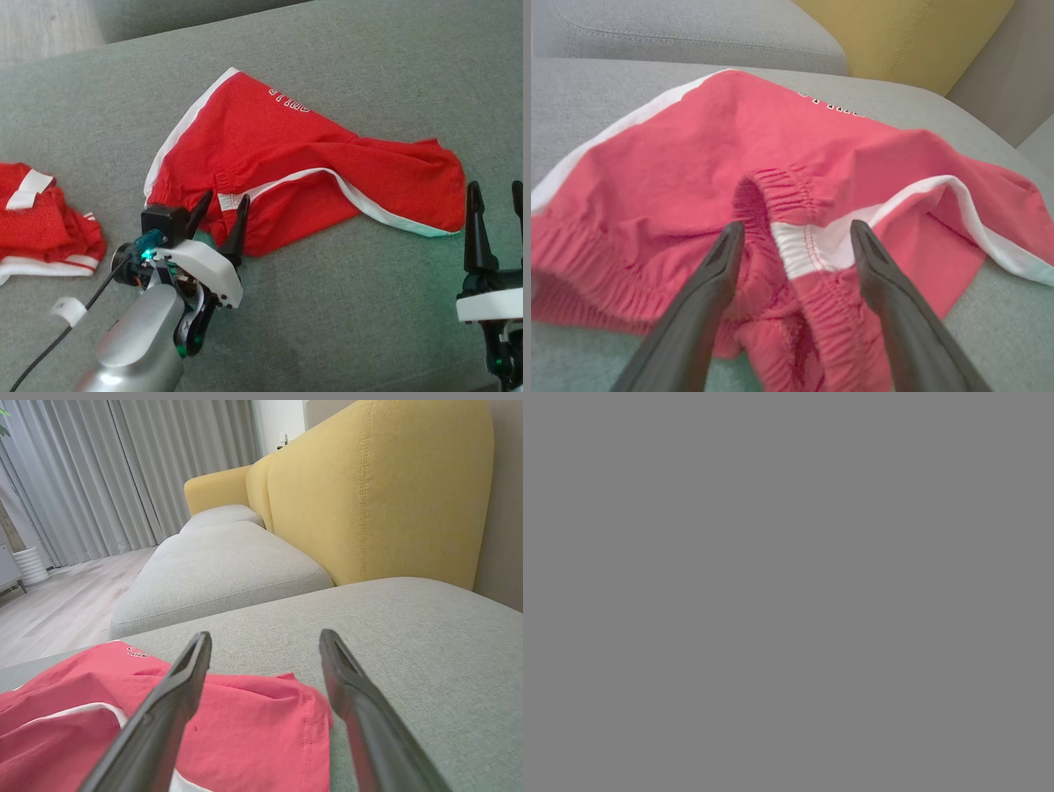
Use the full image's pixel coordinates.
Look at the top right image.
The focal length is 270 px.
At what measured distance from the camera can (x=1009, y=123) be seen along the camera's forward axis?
2.222 ft

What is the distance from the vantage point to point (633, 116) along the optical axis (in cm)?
14.5

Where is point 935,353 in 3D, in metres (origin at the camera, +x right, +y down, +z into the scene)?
(0.032, 0.036, 0.057)

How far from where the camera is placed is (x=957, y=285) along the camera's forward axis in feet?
0.520

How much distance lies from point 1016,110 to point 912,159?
2.427 feet

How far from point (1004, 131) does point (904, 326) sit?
847 mm

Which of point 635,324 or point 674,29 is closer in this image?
point 635,324

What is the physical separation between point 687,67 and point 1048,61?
791 millimetres

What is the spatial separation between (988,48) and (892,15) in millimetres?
322

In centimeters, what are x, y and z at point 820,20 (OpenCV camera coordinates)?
(7.6, -47.5, 73.0)

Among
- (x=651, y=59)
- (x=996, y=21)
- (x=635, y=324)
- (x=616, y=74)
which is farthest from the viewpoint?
(x=996, y=21)

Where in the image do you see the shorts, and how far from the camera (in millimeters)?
(692, 163), 134 millimeters

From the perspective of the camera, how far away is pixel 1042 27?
589 mm

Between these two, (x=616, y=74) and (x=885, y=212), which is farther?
(x=616, y=74)

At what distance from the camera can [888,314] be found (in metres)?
0.071

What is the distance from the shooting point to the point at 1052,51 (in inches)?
22.88

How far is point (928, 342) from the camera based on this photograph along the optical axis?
59 millimetres

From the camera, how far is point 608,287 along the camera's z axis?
0.090 metres
